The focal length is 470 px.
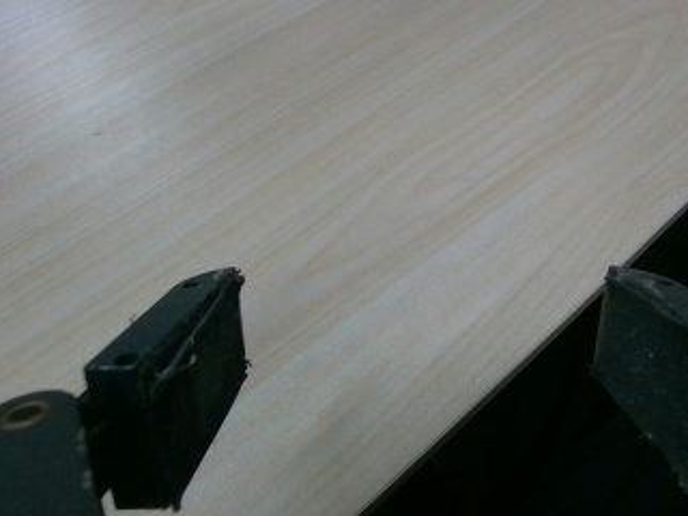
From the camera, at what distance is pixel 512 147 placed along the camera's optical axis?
0.558 ft

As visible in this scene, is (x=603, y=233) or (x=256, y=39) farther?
(x=256, y=39)

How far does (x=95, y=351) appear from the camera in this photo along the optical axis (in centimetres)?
15.3

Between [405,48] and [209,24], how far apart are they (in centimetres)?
10.4

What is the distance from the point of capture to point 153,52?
236 mm

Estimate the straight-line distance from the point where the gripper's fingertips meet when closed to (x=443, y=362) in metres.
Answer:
0.032

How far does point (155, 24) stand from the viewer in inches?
9.87

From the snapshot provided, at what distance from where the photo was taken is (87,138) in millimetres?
208

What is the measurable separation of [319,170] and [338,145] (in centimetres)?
1.5

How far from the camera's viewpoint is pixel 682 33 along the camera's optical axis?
18.8 centimetres

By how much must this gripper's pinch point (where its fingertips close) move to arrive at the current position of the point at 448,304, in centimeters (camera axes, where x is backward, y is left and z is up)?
(-2.9, -1.3, -0.7)

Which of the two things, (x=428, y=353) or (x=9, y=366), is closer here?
(x=428, y=353)

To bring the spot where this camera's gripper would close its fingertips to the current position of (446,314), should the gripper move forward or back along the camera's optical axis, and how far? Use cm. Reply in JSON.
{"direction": "forward", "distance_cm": 2.8}

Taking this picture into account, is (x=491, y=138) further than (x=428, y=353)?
Yes

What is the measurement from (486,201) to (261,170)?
8.6 cm

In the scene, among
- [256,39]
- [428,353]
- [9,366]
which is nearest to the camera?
[428,353]

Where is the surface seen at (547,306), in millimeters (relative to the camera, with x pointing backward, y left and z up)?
(-136, -61, -15)

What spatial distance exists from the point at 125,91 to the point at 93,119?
0.065 feet

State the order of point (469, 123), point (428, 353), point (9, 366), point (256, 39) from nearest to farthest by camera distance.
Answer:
point (428, 353)
point (9, 366)
point (469, 123)
point (256, 39)

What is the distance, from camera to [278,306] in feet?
0.494

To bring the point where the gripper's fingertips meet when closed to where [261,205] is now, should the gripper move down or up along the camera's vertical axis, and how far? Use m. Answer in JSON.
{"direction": "up", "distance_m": 0.027}

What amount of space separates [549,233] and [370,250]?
59mm

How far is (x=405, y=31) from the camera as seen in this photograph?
21.6 cm

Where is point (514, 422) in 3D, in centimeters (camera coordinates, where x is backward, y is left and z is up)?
(-13.3, -5.0, -4.8)

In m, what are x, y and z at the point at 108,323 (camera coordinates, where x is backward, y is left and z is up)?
(-0.157, 0.075, -0.021)

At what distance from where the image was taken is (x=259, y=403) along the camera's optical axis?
0.135 metres

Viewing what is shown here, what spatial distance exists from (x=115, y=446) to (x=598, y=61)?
0.701ft
